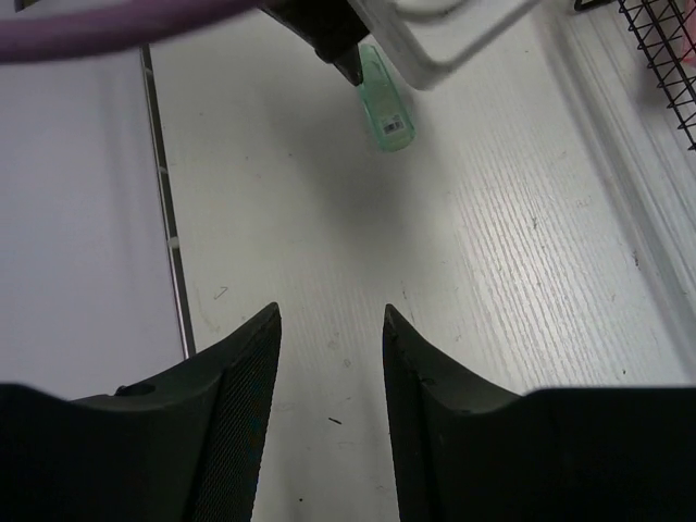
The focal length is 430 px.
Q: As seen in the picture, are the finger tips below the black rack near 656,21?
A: yes
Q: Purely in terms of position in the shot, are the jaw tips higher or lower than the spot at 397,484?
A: higher
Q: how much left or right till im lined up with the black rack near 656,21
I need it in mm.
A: 206 millimeters right
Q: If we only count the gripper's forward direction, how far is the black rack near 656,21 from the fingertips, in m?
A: ~0.218 meters
